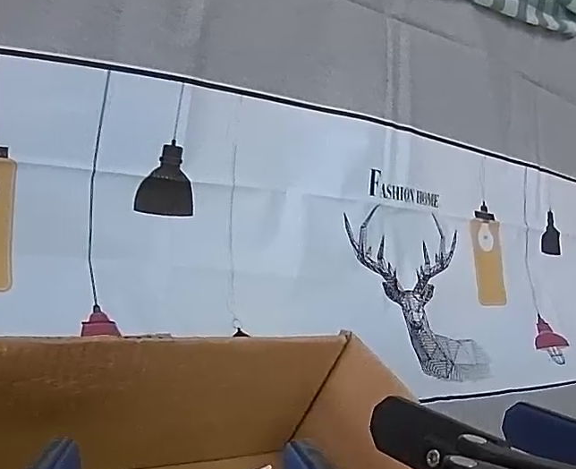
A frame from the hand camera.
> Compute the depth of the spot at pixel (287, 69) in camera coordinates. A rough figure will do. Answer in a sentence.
It's 26 in away.
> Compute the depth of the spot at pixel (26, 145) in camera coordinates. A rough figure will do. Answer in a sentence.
It's 20 in away.
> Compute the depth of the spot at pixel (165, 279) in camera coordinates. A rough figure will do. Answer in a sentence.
It's 23 in away.
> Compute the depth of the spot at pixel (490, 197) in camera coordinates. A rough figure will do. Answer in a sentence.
It's 34 in away.
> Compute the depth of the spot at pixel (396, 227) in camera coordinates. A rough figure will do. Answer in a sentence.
It's 29 in away.
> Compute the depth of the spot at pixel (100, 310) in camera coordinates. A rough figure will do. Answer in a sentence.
It's 21 in away.
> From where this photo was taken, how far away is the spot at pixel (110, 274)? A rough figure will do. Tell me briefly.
Roughly 22 in.
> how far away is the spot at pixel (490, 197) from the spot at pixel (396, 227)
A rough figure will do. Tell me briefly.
7 in or so.
